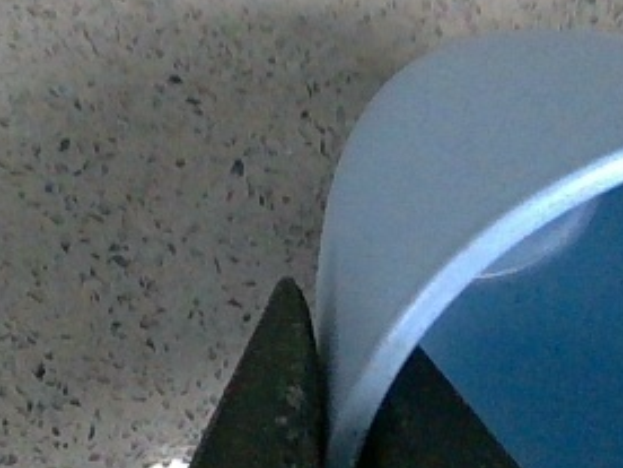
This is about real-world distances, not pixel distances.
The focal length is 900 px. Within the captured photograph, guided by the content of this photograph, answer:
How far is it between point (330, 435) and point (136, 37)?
0.144 metres

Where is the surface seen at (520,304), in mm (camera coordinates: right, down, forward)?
(37, 12, 168)

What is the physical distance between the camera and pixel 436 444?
0.249 feet

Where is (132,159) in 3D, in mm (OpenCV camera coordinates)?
(-41, -17, 200)

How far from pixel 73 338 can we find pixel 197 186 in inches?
1.70

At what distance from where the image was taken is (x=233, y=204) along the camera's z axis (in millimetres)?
206

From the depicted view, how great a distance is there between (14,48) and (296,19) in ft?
0.216

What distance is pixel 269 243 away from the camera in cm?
20.7

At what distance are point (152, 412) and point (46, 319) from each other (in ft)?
0.101

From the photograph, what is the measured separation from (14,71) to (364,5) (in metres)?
0.084

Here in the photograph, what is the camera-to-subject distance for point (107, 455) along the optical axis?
0.196 metres

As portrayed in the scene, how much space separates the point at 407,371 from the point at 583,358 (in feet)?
0.271

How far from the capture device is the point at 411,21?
219 mm

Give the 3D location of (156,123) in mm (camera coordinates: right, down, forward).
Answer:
(-35, -25, 202)

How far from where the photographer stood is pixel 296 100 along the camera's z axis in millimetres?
211

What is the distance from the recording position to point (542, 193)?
7.1 cm

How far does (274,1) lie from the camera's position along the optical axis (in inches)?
8.28

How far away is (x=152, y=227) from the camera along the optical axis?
0.201 metres
